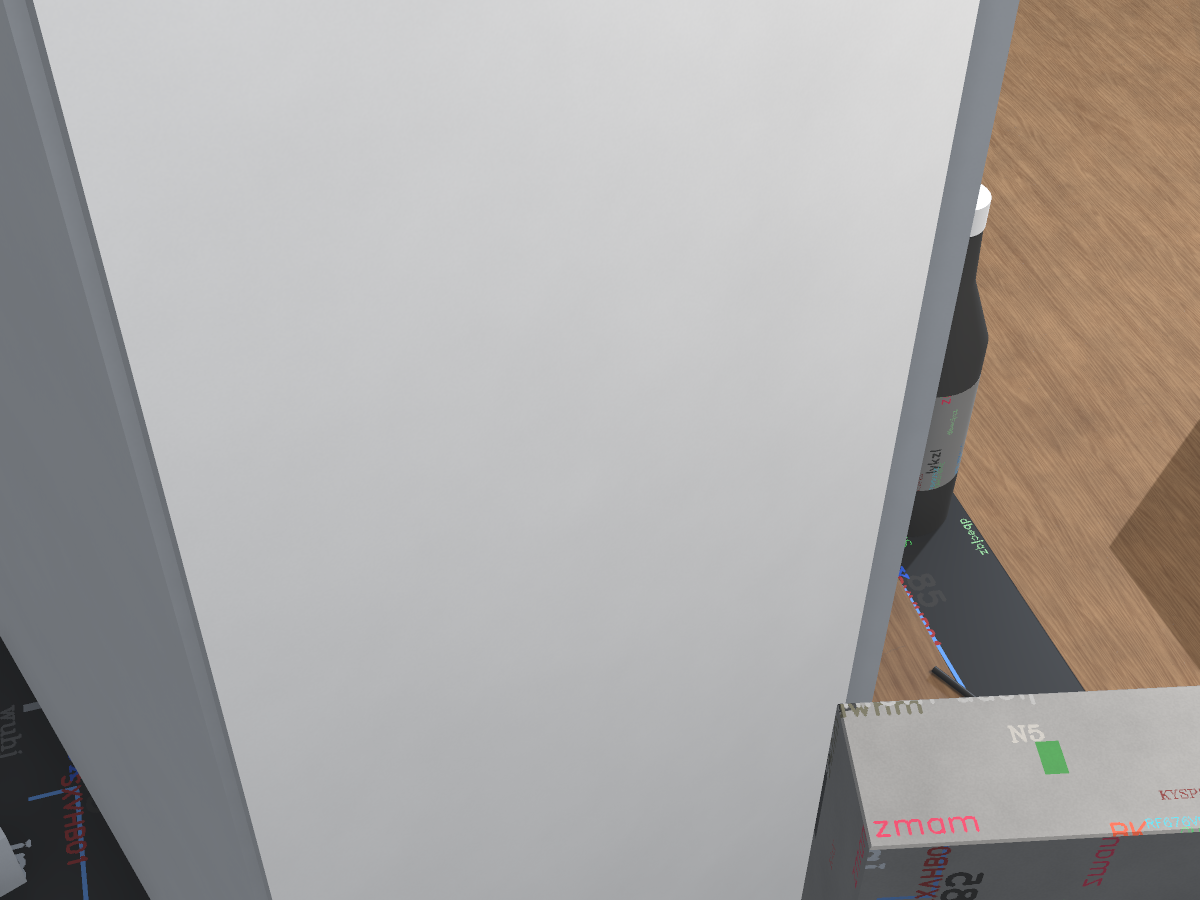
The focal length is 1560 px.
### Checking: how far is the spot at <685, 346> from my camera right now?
Approximately 16.3 in

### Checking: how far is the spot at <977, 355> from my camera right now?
Approximately 34.1 in

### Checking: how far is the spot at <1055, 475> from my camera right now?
Approximately 73.3 in

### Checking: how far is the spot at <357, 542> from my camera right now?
Approximately 15.0 in

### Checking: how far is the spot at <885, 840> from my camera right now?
Approximately 18.8 in

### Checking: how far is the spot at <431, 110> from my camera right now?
Approximately 12.5 in

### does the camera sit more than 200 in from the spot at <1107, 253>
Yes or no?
No

